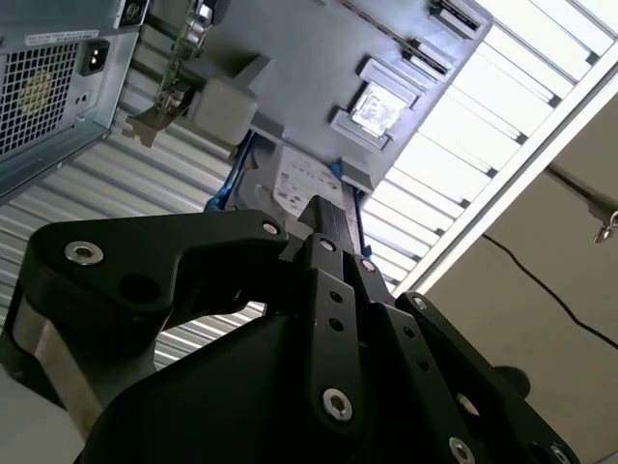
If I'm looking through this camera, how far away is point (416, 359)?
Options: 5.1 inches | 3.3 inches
3.3 inches
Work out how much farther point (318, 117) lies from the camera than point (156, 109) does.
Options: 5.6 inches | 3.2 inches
3.2 inches
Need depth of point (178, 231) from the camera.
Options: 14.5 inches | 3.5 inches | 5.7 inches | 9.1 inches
3.5 inches
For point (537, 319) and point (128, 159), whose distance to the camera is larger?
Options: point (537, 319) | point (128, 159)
point (537, 319)
